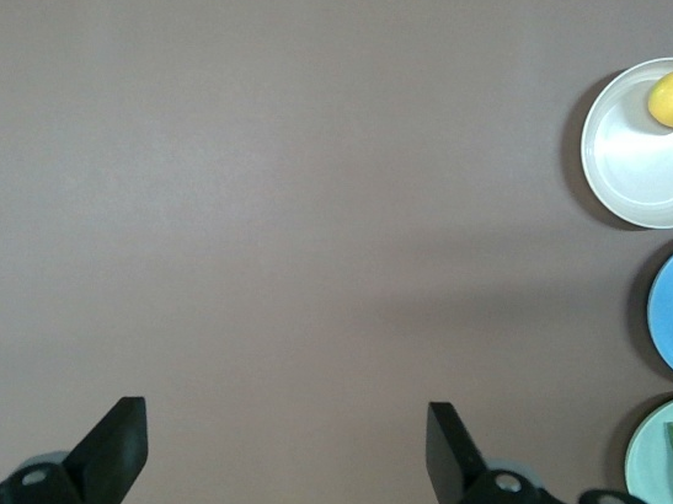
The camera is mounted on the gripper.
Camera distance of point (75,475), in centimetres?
11.1 cm
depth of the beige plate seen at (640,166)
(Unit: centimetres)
58.5 cm
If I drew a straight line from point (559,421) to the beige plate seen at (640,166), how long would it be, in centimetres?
33.2 cm
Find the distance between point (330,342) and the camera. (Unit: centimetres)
60.5 cm
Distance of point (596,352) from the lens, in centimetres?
61.3 cm
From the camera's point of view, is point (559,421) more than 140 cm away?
no
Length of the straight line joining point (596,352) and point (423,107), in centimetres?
37.6 cm
